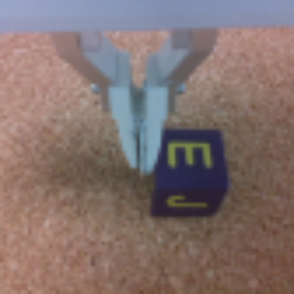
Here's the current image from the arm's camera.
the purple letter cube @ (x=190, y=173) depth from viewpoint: 16.9cm
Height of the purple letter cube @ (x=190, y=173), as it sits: 4.4cm
